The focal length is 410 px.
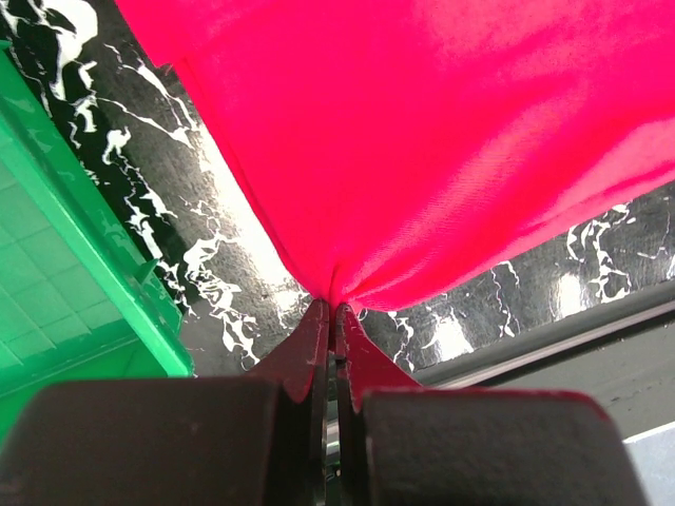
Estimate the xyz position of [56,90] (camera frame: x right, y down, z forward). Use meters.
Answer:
(-0.146, -0.086, 0.210)

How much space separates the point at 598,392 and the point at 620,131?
23.8 centimetres

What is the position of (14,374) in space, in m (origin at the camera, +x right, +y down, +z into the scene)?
(-0.216, 0.078, 0.271)

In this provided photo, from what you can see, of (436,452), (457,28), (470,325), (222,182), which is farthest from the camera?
(470,325)

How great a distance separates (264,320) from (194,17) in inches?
7.20

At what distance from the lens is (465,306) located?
301 millimetres

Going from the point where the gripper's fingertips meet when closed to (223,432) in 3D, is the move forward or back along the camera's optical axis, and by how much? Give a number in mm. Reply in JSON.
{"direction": "back", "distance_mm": 118}

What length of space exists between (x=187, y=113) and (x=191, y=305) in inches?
4.76

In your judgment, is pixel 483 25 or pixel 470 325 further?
pixel 470 325

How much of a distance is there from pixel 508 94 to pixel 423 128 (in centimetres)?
4.8

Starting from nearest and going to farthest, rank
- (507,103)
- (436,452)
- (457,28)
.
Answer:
(436,452)
(457,28)
(507,103)

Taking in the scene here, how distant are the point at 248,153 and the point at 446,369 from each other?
0.228m

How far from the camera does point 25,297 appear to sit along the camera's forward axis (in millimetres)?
251

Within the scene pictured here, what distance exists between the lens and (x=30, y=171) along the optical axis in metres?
0.166

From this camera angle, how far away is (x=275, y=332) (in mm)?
288

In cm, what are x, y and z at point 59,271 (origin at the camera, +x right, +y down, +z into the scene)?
(-17.0, 0.9, 24.7)

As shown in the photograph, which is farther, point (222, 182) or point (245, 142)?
point (222, 182)

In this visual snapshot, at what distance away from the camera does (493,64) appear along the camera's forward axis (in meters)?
0.200

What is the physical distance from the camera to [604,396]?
355 millimetres

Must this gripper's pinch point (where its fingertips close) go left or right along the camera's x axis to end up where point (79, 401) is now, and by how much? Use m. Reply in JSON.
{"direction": "left", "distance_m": 0.019}

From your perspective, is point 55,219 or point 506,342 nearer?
point 55,219

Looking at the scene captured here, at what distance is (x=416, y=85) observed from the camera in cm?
19.8

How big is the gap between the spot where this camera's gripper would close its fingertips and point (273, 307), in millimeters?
138

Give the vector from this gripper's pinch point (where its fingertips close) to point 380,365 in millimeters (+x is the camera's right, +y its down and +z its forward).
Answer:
(11, 4, -62)

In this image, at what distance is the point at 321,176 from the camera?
0.202 meters

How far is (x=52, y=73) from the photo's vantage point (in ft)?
0.678

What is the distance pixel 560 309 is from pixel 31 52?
0.371 m
